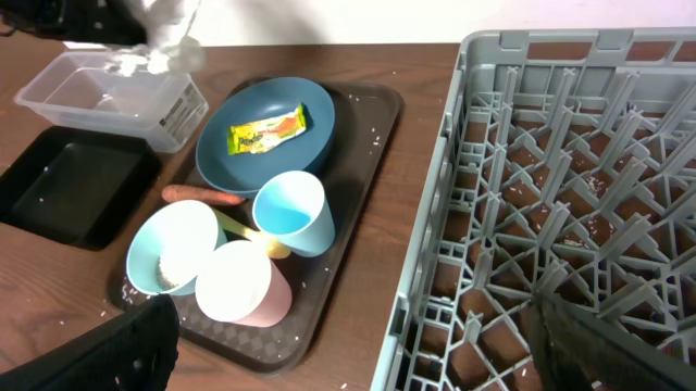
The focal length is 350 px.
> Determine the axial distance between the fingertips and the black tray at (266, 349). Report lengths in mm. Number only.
196
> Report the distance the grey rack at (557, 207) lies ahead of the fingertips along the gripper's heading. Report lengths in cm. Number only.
18.5
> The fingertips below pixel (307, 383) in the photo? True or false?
false
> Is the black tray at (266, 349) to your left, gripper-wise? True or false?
true
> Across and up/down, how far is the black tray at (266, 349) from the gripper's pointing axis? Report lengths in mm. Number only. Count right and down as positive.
[-83, 231]
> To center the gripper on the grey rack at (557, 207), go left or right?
right
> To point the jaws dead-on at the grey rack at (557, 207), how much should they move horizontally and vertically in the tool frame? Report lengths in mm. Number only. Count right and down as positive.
[172, 58]
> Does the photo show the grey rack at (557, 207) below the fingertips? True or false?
false
